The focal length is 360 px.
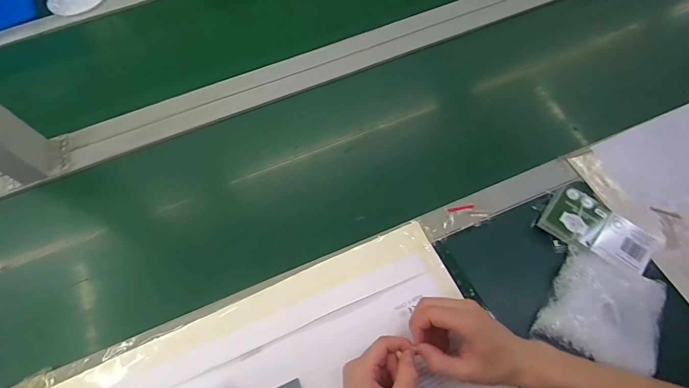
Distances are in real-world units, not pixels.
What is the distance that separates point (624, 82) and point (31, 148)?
1406 millimetres

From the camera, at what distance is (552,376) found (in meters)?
0.369

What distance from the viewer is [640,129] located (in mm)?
603

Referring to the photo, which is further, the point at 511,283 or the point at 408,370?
the point at 511,283

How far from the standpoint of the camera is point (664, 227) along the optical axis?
0.492 metres

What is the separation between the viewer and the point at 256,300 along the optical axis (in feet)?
1.557

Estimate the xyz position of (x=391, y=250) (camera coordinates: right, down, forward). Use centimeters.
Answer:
(6.4, 7.7, 49.6)

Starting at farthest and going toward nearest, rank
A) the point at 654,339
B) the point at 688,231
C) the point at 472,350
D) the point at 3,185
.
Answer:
the point at 3,185 > the point at 688,231 > the point at 654,339 > the point at 472,350

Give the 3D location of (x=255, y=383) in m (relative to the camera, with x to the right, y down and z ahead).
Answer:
(-0.106, 0.225, 0.432)

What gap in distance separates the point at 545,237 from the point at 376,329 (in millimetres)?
264

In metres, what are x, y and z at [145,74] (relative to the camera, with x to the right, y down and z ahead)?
(-0.437, -0.262, 0.799)

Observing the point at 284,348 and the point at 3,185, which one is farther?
the point at 3,185

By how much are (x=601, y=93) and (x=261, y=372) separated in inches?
50.02

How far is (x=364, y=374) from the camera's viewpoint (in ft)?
1.271

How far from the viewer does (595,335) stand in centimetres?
41.2

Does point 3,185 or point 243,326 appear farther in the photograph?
point 3,185

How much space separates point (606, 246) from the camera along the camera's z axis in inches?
18.37

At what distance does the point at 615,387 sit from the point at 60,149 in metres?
0.840

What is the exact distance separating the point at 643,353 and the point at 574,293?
3.44 inches

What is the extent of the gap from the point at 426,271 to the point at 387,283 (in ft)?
0.180

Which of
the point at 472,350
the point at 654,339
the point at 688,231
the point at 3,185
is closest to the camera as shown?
the point at 472,350

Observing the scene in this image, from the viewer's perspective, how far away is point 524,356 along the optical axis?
0.377m

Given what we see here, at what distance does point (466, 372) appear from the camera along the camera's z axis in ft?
1.228
